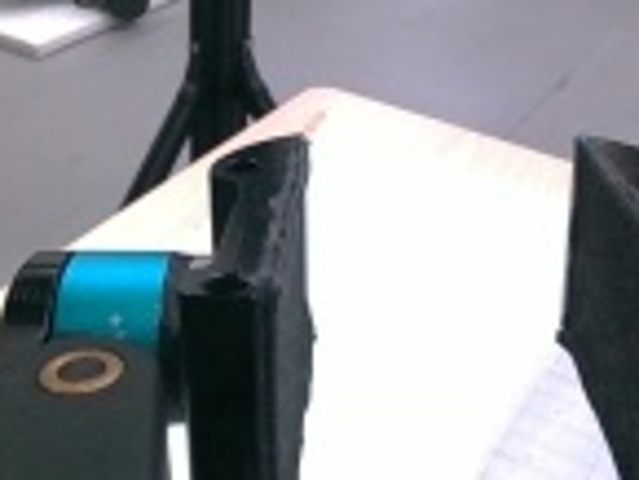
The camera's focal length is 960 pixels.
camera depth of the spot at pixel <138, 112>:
2.20 m
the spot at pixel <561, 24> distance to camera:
2.82 m
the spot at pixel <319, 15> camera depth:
2.76 m
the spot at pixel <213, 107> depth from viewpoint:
1.68 m
